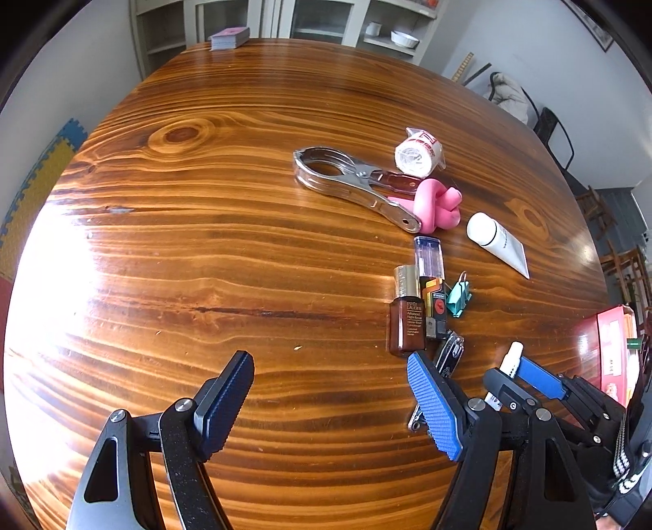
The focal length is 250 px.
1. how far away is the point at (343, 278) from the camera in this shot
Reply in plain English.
Along the camera's viewing axis, the point at (343, 278) is 17.3cm out.
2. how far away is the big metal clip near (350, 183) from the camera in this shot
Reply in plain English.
Along the camera's viewing axis, the big metal clip near (350, 183) is 17.8cm out.
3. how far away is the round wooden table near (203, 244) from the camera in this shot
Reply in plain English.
Along the camera's viewing axis, the round wooden table near (203, 244) is 16.2cm out.
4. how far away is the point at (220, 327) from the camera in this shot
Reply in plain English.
Along the camera's viewing axis, the point at (220, 327) is 14.6cm out.
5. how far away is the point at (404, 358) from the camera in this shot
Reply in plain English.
Along the camera's viewing axis, the point at (404, 358) is 16.2cm out.
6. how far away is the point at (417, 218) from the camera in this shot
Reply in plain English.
Along the camera's viewing axis, the point at (417, 218) is 17.7cm out.
